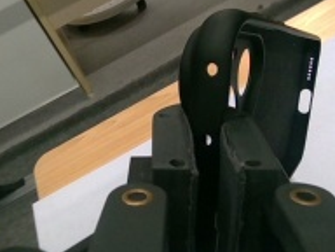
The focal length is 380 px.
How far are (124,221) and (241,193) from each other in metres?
0.03

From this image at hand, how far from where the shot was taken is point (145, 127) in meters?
0.50

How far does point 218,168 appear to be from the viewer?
0.10 m

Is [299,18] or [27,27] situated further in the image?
[27,27]

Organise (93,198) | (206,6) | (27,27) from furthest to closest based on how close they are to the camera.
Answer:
1. (206,6)
2. (27,27)
3. (93,198)

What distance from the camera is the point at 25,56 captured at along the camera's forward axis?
4.528 ft

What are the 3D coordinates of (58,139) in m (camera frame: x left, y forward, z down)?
(0.431, 1.489, 0.051)

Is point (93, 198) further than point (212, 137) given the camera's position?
Yes

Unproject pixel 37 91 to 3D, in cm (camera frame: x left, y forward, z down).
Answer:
(51.6, 148.9, -13.5)

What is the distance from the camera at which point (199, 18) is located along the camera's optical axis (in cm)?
173.6

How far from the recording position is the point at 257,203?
0.259 ft

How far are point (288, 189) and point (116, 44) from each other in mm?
1798

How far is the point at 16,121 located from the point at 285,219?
158.8 centimetres

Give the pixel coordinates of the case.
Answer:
(245, 91)

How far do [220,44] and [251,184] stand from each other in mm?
38

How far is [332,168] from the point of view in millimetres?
364

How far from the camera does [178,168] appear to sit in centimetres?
7.9

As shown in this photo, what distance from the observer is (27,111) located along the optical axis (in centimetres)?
152.4
